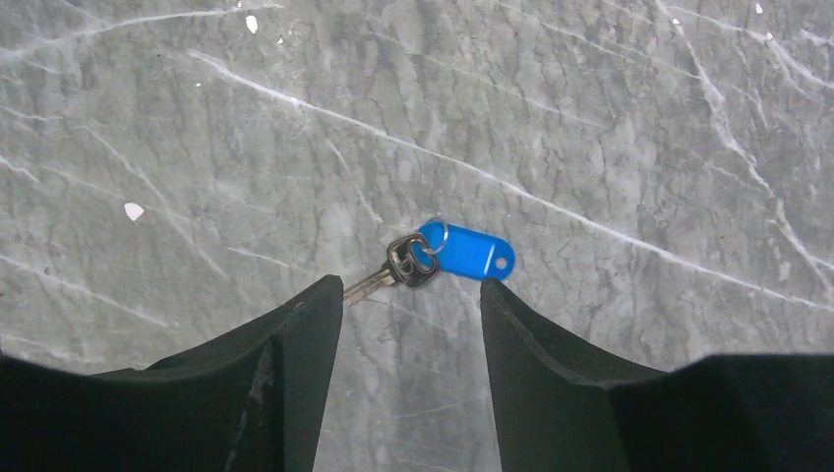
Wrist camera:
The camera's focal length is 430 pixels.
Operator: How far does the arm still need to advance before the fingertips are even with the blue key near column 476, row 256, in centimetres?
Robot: ~4.0 cm.
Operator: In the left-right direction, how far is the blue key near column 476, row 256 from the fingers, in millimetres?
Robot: 30 mm to the right.
